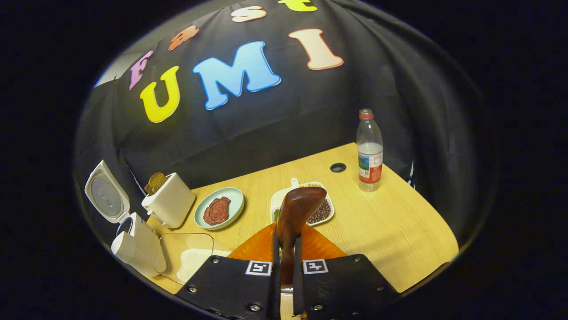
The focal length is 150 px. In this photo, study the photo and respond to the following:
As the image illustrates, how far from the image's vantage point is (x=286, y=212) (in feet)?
0.29

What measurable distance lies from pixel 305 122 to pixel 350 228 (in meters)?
0.47

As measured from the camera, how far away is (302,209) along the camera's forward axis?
8.5cm

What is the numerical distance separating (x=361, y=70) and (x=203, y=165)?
88.1 centimetres

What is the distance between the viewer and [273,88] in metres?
0.49

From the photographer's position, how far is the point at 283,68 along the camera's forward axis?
1.479 feet

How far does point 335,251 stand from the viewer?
0.257 ft

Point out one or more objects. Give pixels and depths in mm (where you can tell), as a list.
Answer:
- cooker (135, 242)
- dark wooden spoon (296, 214): 87 mm
- wooden table (399, 227)
- white toaster (171, 202): 388 mm
- water bottle (369, 151)

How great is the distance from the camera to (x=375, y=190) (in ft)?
1.02

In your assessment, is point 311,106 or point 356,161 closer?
point 356,161

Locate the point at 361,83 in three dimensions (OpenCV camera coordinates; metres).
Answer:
(0.331, -0.387, 0.462)

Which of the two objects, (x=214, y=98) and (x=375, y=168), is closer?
(x=375, y=168)

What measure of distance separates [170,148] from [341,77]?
88.6 cm

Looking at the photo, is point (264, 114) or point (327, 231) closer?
point (327, 231)

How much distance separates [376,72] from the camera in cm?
37.9

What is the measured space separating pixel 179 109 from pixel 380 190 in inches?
33.27

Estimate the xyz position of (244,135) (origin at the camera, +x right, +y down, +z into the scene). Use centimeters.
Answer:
(-17.0, -12.6, 57.4)

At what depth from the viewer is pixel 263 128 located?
56.5 centimetres
